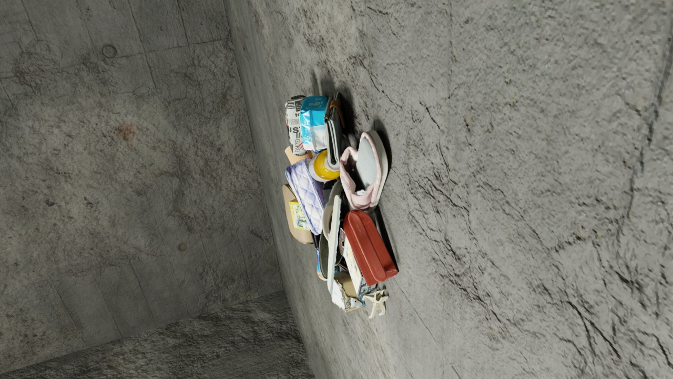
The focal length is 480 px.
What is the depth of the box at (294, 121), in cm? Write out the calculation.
Edge pixels: (295, 95), (297, 156)
Actual span ≈ 14.5 cm
Apparent span = √((297 − 295)² + (156 − 95)²) = 61 px
Distance from the camera = focal length × actual span / apparent span = 480 × 14.5 / 61 = 114.1 cm
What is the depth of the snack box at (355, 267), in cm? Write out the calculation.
Edge pixels: (340, 232), (374, 290)
Actual span ≈ 15.1 cm
Apparent span = √((374 − 340)² + (290 − 232)²) = 67 px
Distance from the camera = focal length × actual span / apparent span = 480 × 15.1 / 67 = 108.2 cm
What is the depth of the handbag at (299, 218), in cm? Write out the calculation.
Edge pixels: (283, 185), (307, 244)
Actual span ≈ 20.6 cm
Apparent span = √((307 − 283)² + (244 − 185)²) = 64 px
Distance from the camera = focal length × actual span / apparent span = 480 × 20.6 / 64 = 154.5 cm
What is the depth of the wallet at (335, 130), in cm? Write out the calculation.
Edge pixels: (330, 95), (337, 168)
Actual span ≈ 14.6 cm
Apparent span = √((337 − 330)² + (168 − 95)²) = 73 px
Distance from the camera = focal length × actual span / apparent span = 480 × 14.6 / 73 = 96.0 cm
